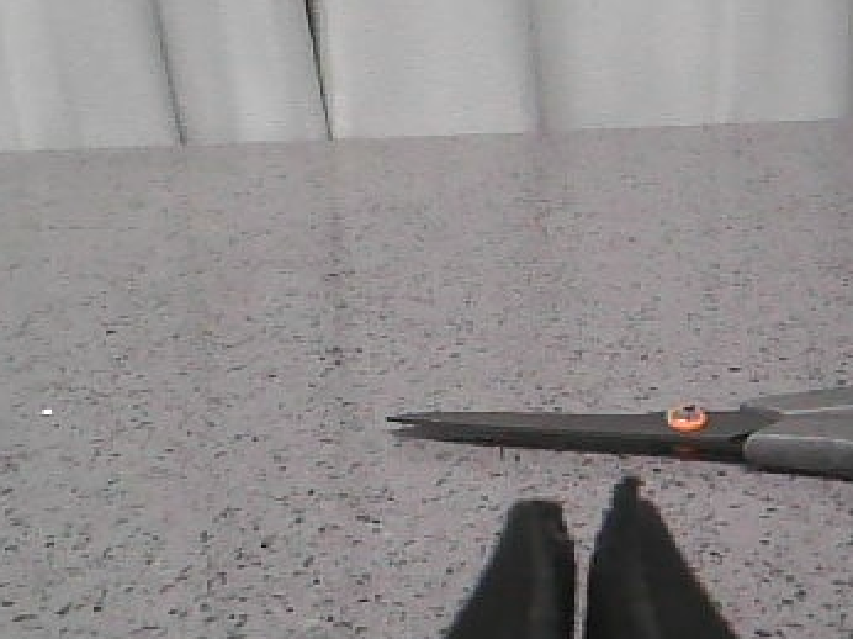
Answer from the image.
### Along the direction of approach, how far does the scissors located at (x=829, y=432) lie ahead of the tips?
~17.4 centimetres

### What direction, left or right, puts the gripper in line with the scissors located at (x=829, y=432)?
right

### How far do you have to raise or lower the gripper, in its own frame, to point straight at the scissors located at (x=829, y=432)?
down 8.2 centimetres

